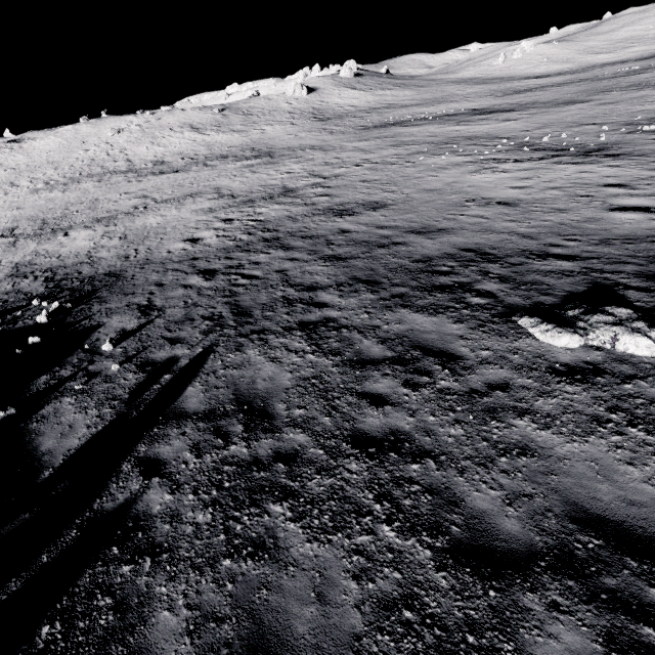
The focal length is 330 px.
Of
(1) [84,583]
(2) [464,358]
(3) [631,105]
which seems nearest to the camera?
(1) [84,583]

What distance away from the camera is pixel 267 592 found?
3.84 metres

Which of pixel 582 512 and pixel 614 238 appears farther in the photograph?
pixel 614 238

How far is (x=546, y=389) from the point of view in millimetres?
5945

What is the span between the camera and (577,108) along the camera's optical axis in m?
31.4

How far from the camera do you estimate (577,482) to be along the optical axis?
451 cm

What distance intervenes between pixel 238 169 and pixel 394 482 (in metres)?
33.0

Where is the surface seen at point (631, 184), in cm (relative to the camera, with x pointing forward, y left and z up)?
(1457, -1355, 635)

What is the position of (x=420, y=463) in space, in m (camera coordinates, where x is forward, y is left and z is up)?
(5.07, -1.43, -2.10)

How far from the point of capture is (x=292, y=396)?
21.8ft

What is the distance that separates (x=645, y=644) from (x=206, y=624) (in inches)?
174

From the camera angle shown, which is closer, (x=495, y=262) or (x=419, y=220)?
(x=495, y=262)

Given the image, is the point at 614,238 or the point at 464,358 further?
the point at 614,238

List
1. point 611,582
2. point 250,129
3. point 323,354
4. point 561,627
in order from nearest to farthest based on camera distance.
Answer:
1. point 561,627
2. point 611,582
3. point 323,354
4. point 250,129

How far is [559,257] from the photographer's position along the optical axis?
10.3 meters

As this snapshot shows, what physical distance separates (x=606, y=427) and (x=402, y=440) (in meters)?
3.16

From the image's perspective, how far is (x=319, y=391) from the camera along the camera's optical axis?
22.0 ft

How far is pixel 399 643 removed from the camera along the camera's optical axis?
3338 millimetres

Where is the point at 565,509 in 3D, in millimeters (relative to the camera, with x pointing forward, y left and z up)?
(4246, -3085, -2355)

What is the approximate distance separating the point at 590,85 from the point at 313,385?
59.5 m

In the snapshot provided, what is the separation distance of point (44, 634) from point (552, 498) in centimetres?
637

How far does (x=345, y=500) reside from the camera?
468cm

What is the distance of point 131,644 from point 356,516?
2.83m
